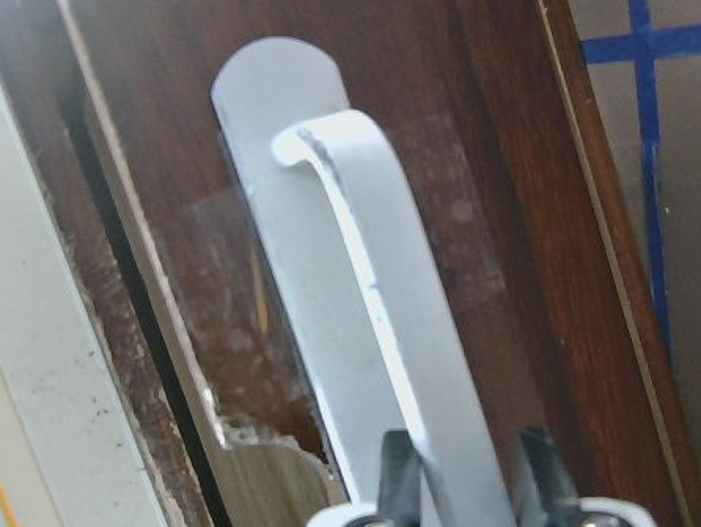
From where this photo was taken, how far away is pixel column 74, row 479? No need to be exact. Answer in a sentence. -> From the lens, pixel column 74, row 479 is about 23 centimetres away.
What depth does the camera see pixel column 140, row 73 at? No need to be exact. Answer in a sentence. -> Pixel column 140, row 73 has a depth from the camera of 16 centimetres.
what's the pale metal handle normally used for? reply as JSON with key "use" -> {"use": "pulling a door open or closed"}
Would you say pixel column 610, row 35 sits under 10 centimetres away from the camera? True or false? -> False
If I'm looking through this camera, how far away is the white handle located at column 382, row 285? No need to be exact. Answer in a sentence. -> Seen from the camera, the white handle located at column 382, row 285 lies at a depth of 14 centimetres.
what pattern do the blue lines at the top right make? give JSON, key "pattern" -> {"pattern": "crossing lines"}
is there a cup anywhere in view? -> no, no cup in view
